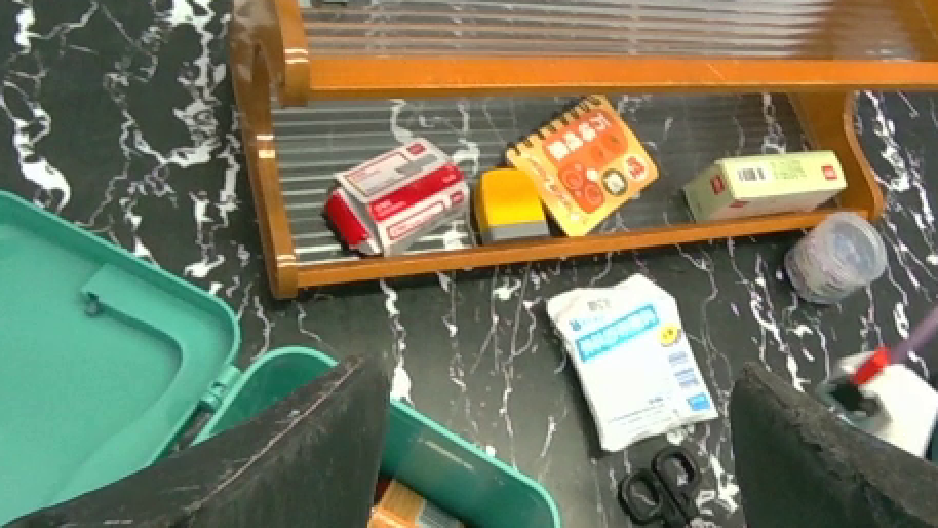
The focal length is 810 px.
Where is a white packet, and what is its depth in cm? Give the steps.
Location: (622, 331)
Edges: (604, 288), (659, 434)
Size in the image = √((659 - 604)² + (434 - 288)²) = 156 px
Actual size ≈ 10.5 cm
Distance = focal length × actual size / size in the image = 810 × 10.5 / 156 = 54.5 cm
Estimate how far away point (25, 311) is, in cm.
36.1
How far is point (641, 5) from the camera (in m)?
0.488
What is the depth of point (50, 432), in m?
0.335
